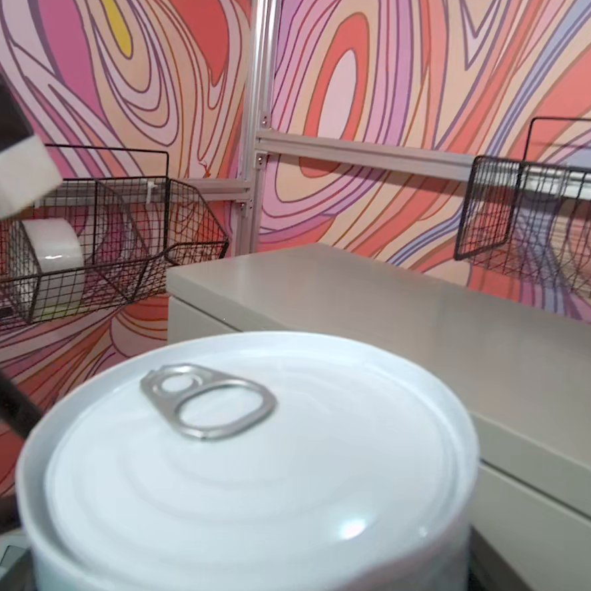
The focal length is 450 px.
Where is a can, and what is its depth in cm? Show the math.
Location: (244, 486)
Edges: (19, 505), (466, 505)
Apparent size = 466 - 19 = 447 px
Real size ~ 6.2 cm
Depth = focal length * real size / apparent size = 450 * 6.2 / 447 = 6.2 cm
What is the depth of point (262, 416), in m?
0.080
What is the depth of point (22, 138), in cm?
17.2
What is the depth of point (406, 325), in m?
0.303
